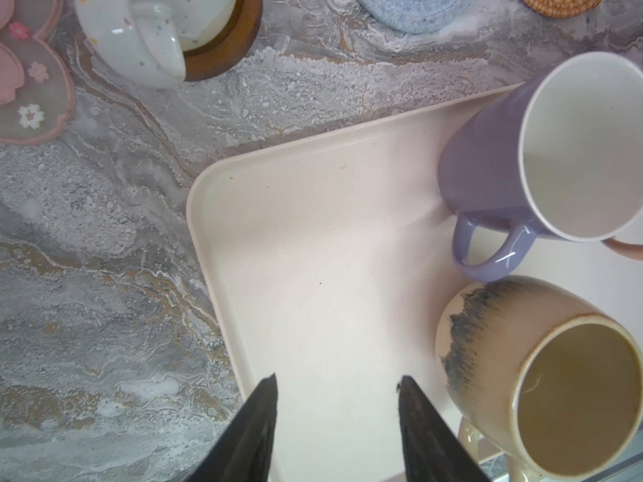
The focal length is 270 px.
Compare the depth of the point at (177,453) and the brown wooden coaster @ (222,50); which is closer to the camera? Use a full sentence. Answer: Looking at the point at (177,453) and the brown wooden coaster @ (222,50), the camera sits closer to the brown wooden coaster @ (222,50).
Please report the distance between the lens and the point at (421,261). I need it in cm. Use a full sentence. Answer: The image puts the point at (421,261) at a depth of 21.3 centimetres.
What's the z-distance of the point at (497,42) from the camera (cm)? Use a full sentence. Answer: The z-distance from the camera to the point at (497,42) is 20.6 centimetres.
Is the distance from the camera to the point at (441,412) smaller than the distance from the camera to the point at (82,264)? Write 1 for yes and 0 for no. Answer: 0
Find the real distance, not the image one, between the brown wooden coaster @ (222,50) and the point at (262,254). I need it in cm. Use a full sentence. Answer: The actual distance between the brown wooden coaster @ (222,50) and the point at (262,254) is close to 13.0 centimetres.
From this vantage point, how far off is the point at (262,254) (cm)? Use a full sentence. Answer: The camera is separated from the point at (262,254) by 20.1 centimetres.
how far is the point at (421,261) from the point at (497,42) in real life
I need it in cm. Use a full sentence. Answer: The 3D distance between the point at (497,42) and the point at (421,261) comes to 17.6 centimetres.
